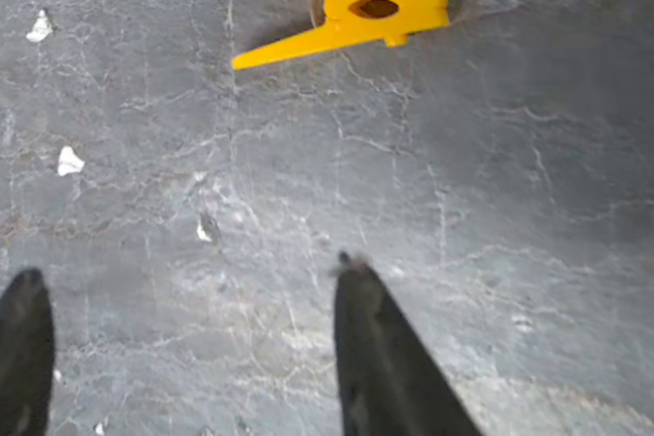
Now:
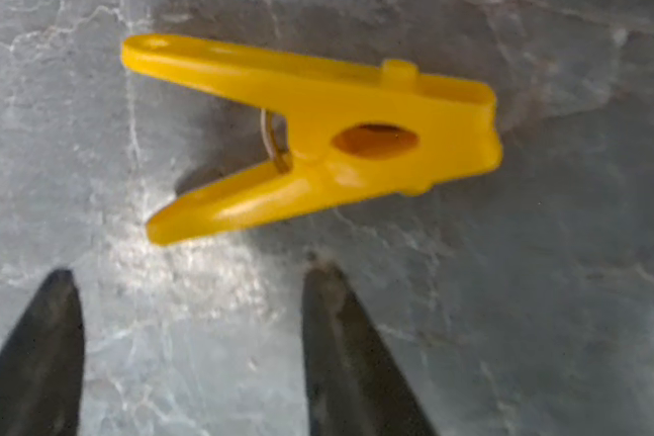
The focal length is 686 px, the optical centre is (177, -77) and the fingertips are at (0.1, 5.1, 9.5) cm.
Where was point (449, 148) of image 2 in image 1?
[416, 14]
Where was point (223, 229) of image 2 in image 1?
[279, 61]
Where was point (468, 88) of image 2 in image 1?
out of view
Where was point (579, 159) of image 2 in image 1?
[497, 40]
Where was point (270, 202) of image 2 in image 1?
[309, 44]
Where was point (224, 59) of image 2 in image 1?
out of view
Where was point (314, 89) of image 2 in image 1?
out of view
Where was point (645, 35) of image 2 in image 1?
out of view
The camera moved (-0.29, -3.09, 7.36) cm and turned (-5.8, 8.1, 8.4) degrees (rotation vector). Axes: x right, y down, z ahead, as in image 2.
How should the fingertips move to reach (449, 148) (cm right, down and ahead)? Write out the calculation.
Same point in image 1: (416, 14)
Lens distortion: small
With the camera's turn undone = (416, 14) rotated by (5.8, -8.1, -8.4) degrees = (316, -85)
Disparity in y = -85 - 148 = -233 px
Pixels from centre = -85 - (-77) = -8 px
Depth = (focal length * move down - pixels from centre * move ahead) / disparity = (686 * (-3.09) - (-8) * 7.36) / (-233) = (-2119.74 - (-58.88)) / (-233) = -2060.86 / (-233) = 8.8 cm
Right of the camera ~ 3.5 cm
Down from the camera ~ 2.7 cm
Offset = (right, down, depth) - fingertips = (3.5, 2.7, 8.8) - (0.1, 5.1, 9.5) = (3.4, -2.4, -0.7) cm
Between the fingers? no
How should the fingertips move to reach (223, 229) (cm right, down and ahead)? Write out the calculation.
Same point in image 1: (279, 61)
Lens distortion: small
With the camera's turn undone = (279, 61) rotated by (5.8, -8.1, -8.4) degrees = (194, -20)
Disparity in y = -20 - 229 = -249 px
Pixels from centre = -20 - (-77) = 57 px
Depth = (focal length * move down - pixels from centre * move ahead) / disparity = (686 * (-3.09) - 57 * 7.36) / (-249) = (-2119.74 - 419.52) / (-249) = -2539.26 / (-249) = 10.2 cm
Right of the camera ~ 0.7 cm
Down from the camera ~ 4.2 cm
Offset = (right, down, depth) - fingertips = (0.7, 4.2, 10.2) - (0.1, 5.1, 9.5) = (0.6, -0.9, 0.7) cm
Between the fingers? maybe
